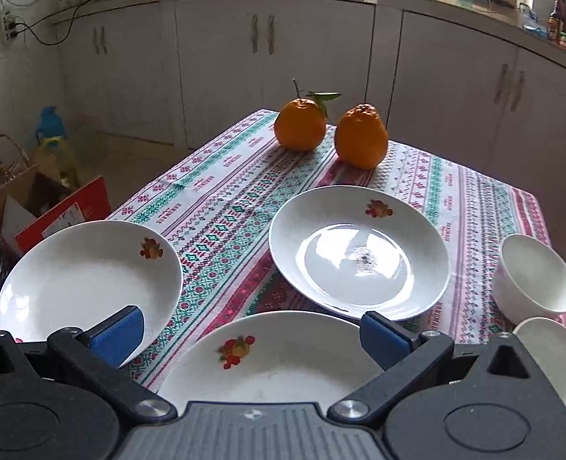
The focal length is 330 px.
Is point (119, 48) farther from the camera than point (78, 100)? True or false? False
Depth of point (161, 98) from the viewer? 1.335m
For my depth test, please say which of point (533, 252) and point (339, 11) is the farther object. Point (339, 11)
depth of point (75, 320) 0.254m
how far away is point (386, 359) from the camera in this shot 0.106m
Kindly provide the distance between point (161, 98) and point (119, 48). 0.331m
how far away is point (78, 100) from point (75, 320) 1.778m
